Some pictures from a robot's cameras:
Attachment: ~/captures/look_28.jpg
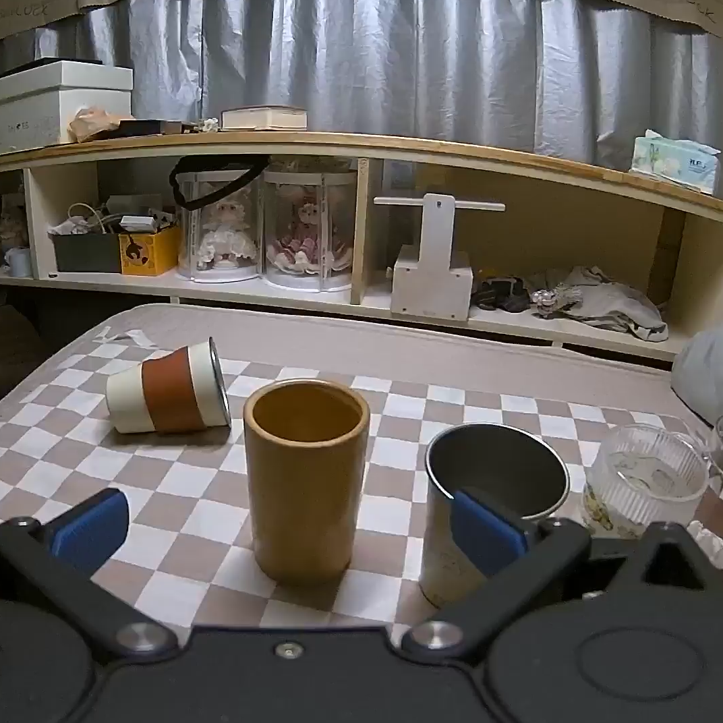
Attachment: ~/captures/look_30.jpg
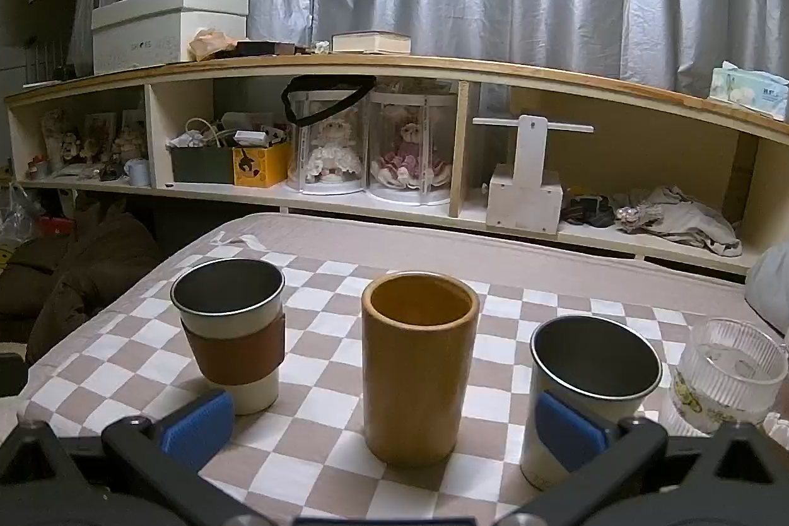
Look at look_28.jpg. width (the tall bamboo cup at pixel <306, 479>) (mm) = 67
